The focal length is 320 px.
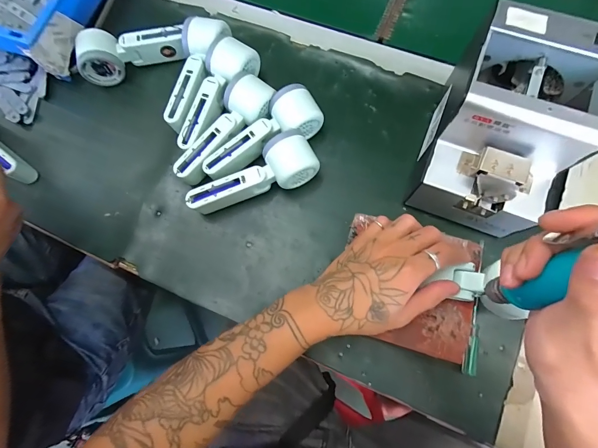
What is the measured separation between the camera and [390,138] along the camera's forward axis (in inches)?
17.61

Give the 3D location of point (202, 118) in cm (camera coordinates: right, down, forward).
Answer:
(-12.5, -13.8, 41.8)

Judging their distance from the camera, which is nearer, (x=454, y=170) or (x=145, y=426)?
(x=145, y=426)

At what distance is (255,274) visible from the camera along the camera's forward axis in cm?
40.6

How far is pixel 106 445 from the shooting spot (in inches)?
10.89

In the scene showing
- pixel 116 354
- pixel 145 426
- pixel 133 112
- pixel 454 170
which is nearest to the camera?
pixel 145 426

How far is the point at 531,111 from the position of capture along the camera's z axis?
28.3 cm

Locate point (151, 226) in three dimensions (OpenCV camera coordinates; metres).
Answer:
(-0.197, 0.004, 0.429)

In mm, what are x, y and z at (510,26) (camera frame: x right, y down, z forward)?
(202, -189, 305)

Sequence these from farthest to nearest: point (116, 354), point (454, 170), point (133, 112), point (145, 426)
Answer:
point (116, 354) → point (133, 112) → point (454, 170) → point (145, 426)

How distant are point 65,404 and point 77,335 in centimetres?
10.7

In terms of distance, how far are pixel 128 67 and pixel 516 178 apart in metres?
0.539

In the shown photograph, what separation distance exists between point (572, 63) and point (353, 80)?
24.9 centimetres

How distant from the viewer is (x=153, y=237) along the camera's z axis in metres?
0.420

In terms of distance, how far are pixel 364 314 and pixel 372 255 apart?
0.187ft

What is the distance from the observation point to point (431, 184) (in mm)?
340

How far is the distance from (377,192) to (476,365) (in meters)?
0.232

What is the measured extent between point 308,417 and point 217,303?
0.250 m

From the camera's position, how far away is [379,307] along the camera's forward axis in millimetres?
286

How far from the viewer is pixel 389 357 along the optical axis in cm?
37.3

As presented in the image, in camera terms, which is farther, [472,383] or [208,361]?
[472,383]

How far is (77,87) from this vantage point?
1.643ft

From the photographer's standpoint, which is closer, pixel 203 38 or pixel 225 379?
pixel 225 379
